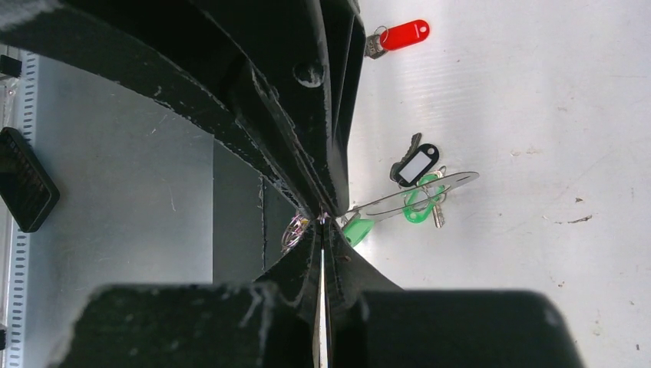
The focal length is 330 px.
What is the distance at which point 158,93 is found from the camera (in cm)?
8.7

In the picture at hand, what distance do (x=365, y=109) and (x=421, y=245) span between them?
145 mm

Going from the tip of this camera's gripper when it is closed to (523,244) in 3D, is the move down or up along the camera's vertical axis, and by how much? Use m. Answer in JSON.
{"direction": "down", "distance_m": 0.032}

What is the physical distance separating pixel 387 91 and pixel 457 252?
0.550ft

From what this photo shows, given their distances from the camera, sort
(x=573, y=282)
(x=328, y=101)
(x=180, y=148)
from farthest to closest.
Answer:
(x=180, y=148) → (x=573, y=282) → (x=328, y=101)

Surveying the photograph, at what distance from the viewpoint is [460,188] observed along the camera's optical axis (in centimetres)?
30.1

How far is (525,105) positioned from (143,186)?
43.8 centimetres

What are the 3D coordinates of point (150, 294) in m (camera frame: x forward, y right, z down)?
(0.033, -0.018, 0.011)

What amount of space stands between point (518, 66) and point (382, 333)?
33.4cm

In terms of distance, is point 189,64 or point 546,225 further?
point 546,225

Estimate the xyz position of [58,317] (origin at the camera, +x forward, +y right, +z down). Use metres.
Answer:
(0.457, -0.373, 0.183)

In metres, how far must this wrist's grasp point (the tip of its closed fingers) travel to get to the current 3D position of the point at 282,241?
0.212

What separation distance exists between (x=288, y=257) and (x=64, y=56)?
0.235ft

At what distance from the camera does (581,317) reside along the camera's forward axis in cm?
26.4

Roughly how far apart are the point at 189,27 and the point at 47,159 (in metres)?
0.564

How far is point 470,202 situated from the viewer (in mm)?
297

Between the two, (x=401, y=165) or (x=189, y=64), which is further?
(x=401, y=165)

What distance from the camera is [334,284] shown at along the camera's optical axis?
7.9 cm

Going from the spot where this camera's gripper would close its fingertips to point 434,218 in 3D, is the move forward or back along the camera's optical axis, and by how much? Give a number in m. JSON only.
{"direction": "forward", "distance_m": 0.156}

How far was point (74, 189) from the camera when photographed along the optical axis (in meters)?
0.465

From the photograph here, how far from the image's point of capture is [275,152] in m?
0.113

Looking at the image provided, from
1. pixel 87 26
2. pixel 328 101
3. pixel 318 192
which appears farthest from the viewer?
pixel 318 192

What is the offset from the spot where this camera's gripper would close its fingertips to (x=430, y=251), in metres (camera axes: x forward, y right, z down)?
(0.156, 0.098, 0.042)

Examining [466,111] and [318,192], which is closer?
[318,192]

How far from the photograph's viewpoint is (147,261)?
416 millimetres

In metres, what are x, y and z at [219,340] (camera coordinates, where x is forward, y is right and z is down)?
(0.030, -0.010, 0.014)

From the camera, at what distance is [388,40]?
328 mm
